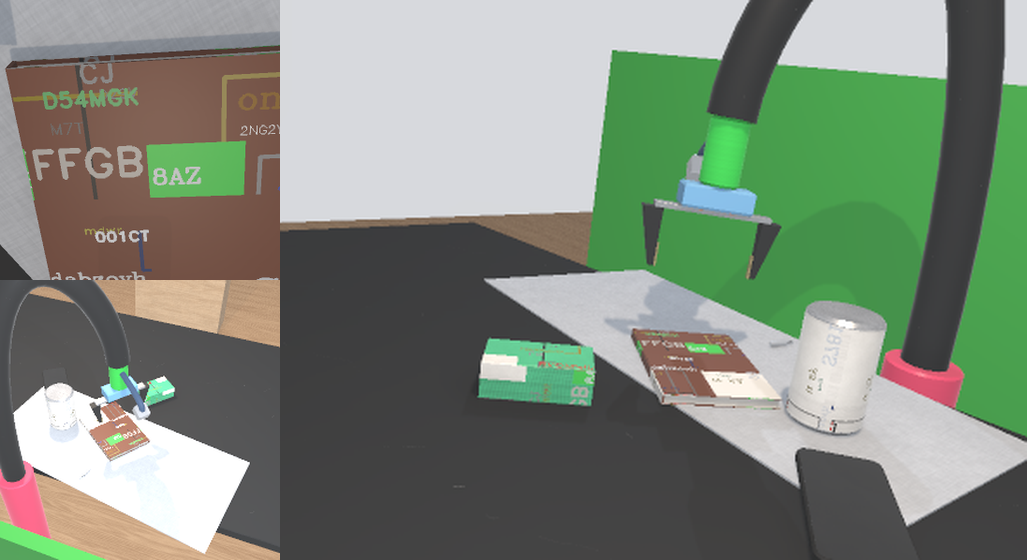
**Estimate, in the real 3D scene, the distance from the spot at pixel [21, 41] to the book @ [167, 197].**
9.3 centimeters

**Let me know the depth of the book @ [167, 197].**
21.2 centimeters

**Estimate how far from the lens the spot at pixel [82, 212] is.**
21.8 centimeters

**Estimate how far the spot at pixel [265, 207] lies from the spot at pixel [48, 40] in the physical scene.**
12.0 centimeters

**Distance from the spot at pixel [162, 61] to the spot at pixel [82, 212]?**
8.2 centimeters

